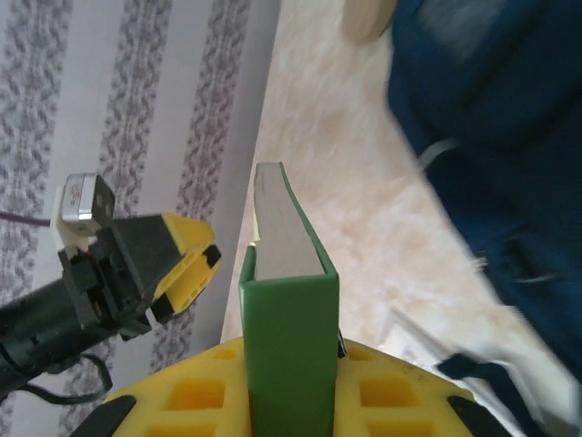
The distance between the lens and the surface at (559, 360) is 0.186 metres.
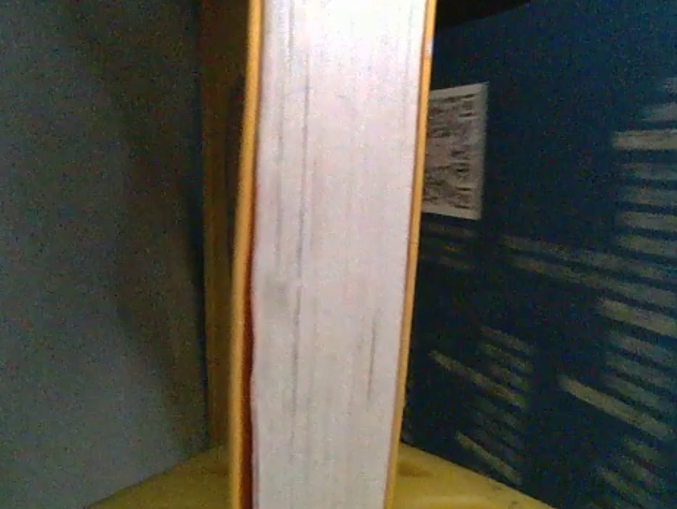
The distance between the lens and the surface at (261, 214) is 0.049 metres.
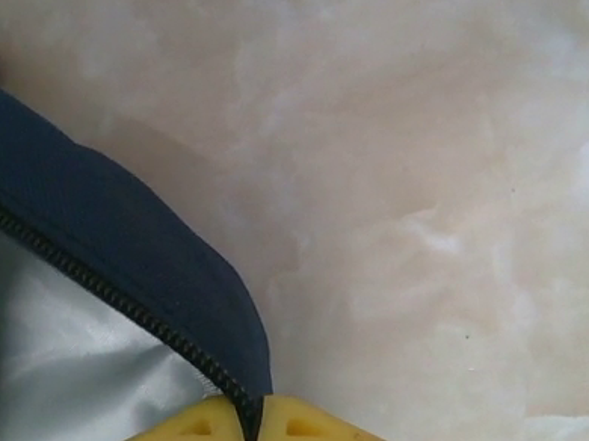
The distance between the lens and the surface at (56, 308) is 0.162 metres.
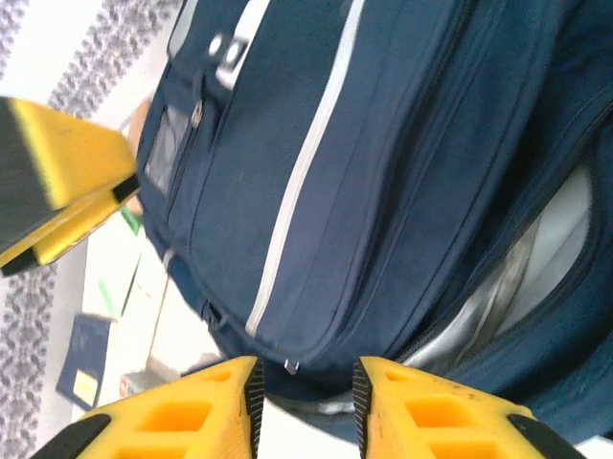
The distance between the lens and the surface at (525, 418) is 0.062 metres.
